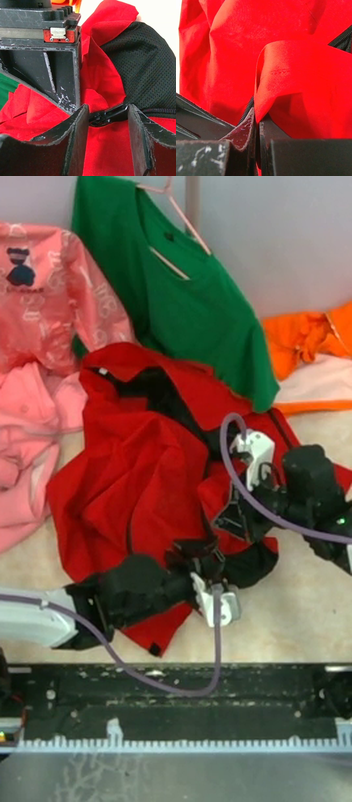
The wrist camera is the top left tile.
<question>What is the distance between the camera and the black zipper slider seen at <108, 114>?
1: 0.610 m 2: 0.301 m 3: 0.073 m 4: 0.148 m</question>
<answer>4: 0.148 m</answer>
